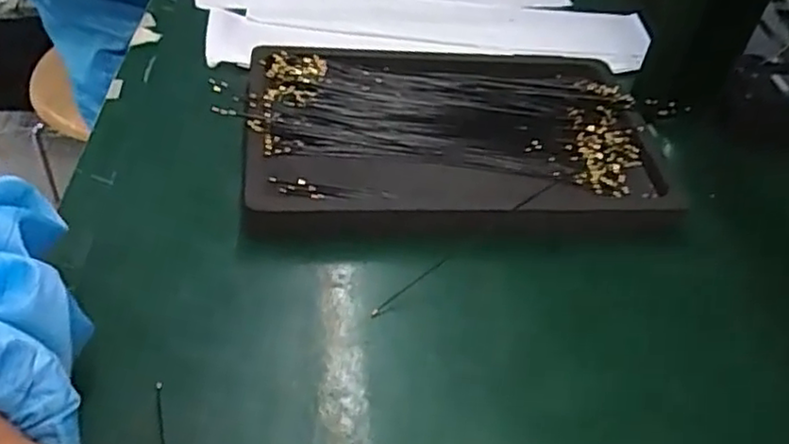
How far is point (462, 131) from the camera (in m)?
0.405
